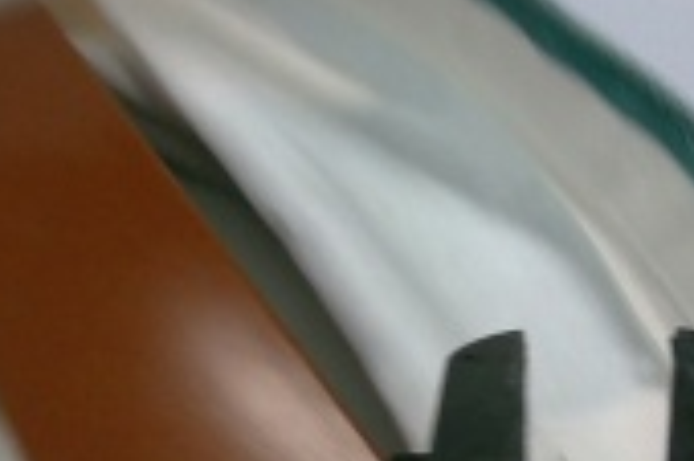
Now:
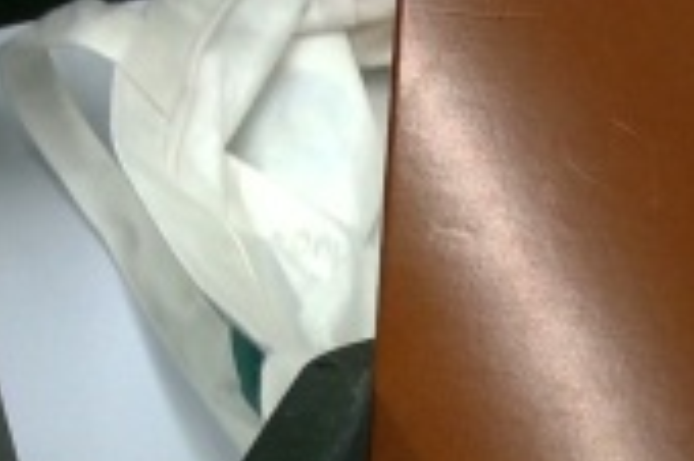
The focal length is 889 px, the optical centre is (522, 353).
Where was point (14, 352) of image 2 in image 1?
out of view
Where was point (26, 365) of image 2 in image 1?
out of view
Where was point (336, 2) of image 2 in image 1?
out of view
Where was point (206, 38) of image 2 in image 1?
out of view
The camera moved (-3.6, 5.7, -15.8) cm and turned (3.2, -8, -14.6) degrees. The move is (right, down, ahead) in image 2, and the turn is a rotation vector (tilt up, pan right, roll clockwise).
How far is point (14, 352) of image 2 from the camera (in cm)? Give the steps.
Match in image 1: out of view, so can't triangulate
Depth by eye ≈ 33.5 cm
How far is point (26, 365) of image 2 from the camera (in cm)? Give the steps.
Match in image 1: out of view, so can't triangulate
Depth by eye ≈ 33.2 cm
